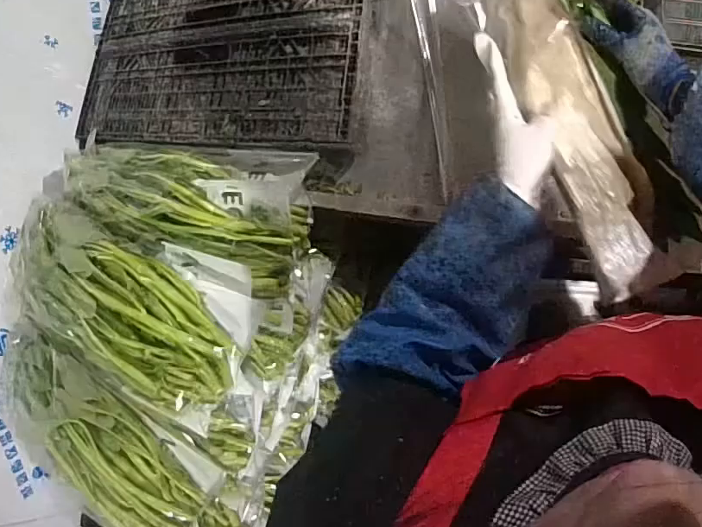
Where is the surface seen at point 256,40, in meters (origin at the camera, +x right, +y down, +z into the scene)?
(-0.145, -0.358, 0.793)

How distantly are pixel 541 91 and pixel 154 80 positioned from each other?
0.697m

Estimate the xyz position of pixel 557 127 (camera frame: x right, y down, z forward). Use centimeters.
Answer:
(20.2, -11.8, 47.0)

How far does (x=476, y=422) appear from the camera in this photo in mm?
302

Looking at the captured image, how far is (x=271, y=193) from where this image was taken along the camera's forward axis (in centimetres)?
72.4

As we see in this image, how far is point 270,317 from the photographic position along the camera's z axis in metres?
0.751

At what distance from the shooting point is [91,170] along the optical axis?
2.687ft

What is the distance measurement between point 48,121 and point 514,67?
84.8 centimetres

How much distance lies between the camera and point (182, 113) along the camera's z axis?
846mm

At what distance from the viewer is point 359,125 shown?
2.444 ft

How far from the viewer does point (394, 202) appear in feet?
2.382

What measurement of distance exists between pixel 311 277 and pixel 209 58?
16.06 inches

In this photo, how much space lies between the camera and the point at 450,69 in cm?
71.0

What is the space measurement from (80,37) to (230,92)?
41.3 centimetres

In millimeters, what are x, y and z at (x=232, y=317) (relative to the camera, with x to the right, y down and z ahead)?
(-157, 75, 704)

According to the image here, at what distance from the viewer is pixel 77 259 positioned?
731mm

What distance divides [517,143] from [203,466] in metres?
0.545
